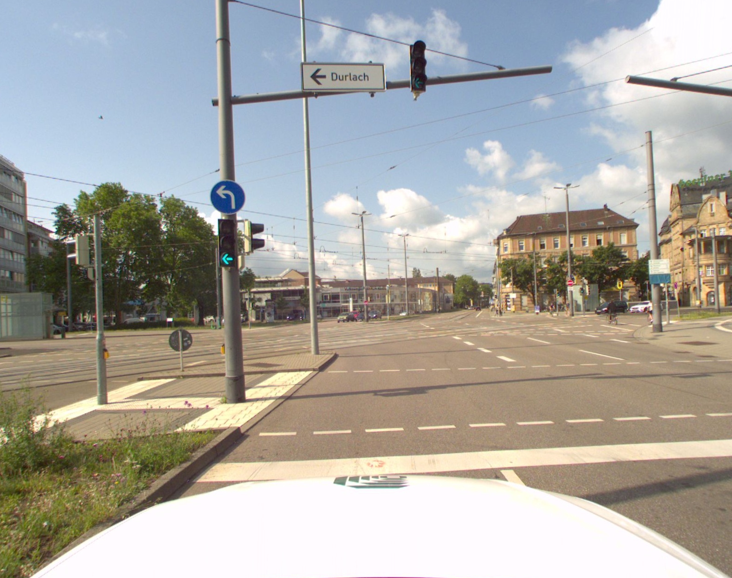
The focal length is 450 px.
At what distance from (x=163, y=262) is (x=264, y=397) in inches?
2397

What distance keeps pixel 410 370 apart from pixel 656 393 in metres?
5.44

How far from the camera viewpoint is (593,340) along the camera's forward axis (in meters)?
20.1

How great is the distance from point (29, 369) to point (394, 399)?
14.1 metres

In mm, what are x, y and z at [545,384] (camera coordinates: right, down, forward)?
(3678, 1942, 9089)

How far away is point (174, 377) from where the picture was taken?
11645 millimetres

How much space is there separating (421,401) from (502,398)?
1452 millimetres

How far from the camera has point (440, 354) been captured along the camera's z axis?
52.3 feet

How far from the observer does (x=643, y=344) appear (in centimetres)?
1801

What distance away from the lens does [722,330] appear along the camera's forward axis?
2112 centimetres

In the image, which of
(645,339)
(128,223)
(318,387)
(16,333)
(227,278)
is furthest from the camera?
(227,278)

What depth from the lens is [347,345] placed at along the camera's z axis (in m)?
20.3

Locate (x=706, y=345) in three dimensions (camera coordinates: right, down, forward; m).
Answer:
(12.40, 2.04, 16.24)

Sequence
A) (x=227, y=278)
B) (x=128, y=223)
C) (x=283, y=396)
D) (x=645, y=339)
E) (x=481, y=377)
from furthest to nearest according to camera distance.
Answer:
1. (x=227, y=278)
2. (x=128, y=223)
3. (x=645, y=339)
4. (x=481, y=377)
5. (x=283, y=396)

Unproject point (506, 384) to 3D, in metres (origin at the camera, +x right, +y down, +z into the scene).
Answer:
(2.92, 1.95, 9.23)

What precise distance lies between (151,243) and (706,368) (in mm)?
59211

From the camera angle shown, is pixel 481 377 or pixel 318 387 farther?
pixel 481 377

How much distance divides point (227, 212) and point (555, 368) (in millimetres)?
8806

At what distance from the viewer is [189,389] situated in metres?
9.48

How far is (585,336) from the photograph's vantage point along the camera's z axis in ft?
74.0

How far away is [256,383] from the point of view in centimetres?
1007

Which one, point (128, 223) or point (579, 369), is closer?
point (579, 369)
